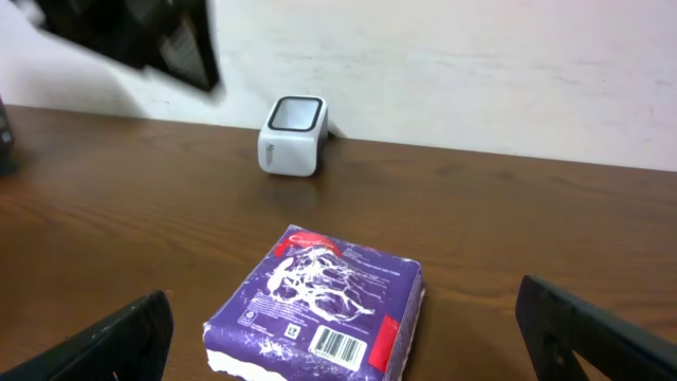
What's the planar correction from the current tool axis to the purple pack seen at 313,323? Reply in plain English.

Aiming the tool tip at the purple pack seen at 313,323 without moving forward requires 1.4 centimeters left and 9.7 centimeters down.

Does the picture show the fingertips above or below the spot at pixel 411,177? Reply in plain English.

The fingertips appear below the spot at pixel 411,177 in the picture.

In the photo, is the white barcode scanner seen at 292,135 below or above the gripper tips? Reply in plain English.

In the photo, the white barcode scanner seen at 292,135 is above the gripper tips.

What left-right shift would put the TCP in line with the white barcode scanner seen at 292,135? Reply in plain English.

The left/right gap between the gripper fingers and the white barcode scanner seen at 292,135 measures 6.1 centimeters left.

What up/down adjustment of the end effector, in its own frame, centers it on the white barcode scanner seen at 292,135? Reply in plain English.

The TCP, moving up or down in the gripper frame to center on the white barcode scanner seen at 292,135, needs to go 5.7 centimeters down.

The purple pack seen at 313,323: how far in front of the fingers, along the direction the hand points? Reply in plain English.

Measured along the approach axis, the fingertips are short of the purple pack seen at 313,323 by 9.1 centimeters.

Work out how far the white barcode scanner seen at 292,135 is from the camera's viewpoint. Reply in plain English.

Looking through the camera, the white barcode scanner seen at 292,135 is about 46.6 centimeters away.

